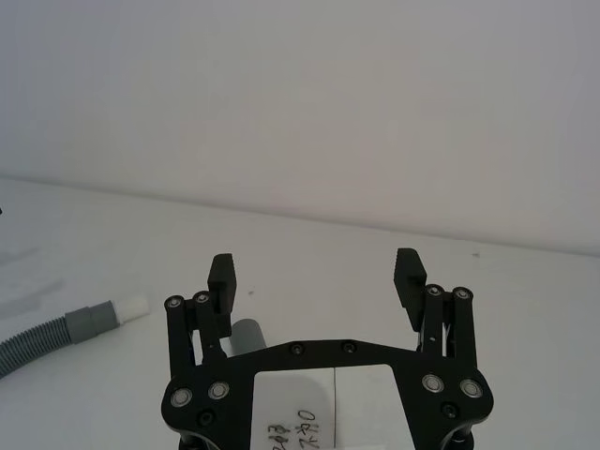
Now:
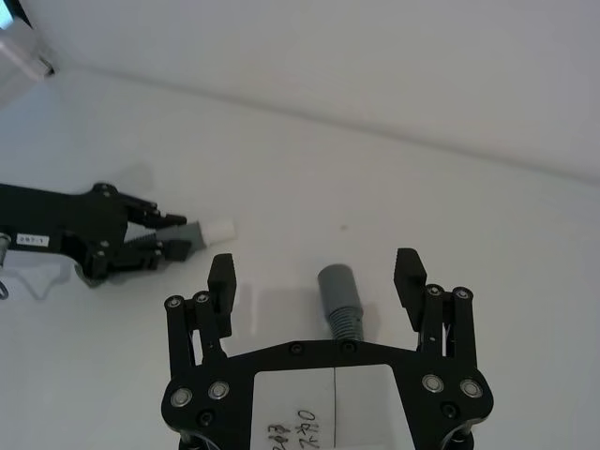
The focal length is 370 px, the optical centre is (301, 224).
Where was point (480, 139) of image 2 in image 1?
[366, 194]
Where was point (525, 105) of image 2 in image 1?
[395, 165]
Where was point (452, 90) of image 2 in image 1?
[338, 155]
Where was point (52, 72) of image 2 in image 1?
out of view
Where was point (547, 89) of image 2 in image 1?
[408, 152]
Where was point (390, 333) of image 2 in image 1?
hidden
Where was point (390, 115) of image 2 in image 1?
[291, 178]
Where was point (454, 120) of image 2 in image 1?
[343, 180]
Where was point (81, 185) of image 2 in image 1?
out of view
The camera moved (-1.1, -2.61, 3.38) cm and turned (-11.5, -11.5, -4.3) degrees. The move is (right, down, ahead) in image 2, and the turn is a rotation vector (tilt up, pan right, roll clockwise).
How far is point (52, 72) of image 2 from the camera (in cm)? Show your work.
Same point in image 1: out of view, so can't triangulate
Depth ≈ 60.1 cm
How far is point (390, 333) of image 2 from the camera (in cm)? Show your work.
Same point in image 1: hidden, so can't triangulate
Depth ≈ 27.0 cm
